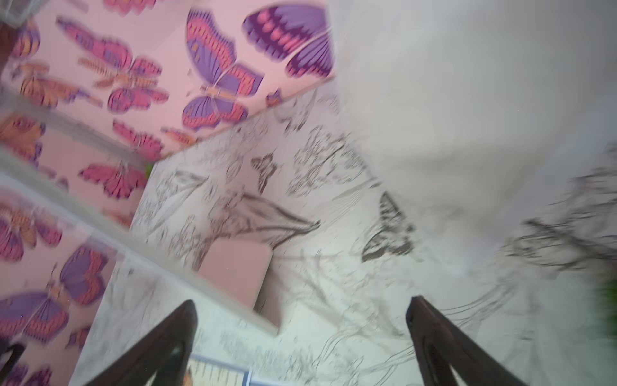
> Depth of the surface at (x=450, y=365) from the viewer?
0.074 meters
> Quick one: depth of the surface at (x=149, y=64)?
0.479 meters
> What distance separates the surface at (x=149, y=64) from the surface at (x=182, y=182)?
0.268 meters
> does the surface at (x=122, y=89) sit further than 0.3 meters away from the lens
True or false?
True
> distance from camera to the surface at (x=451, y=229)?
0.235 meters
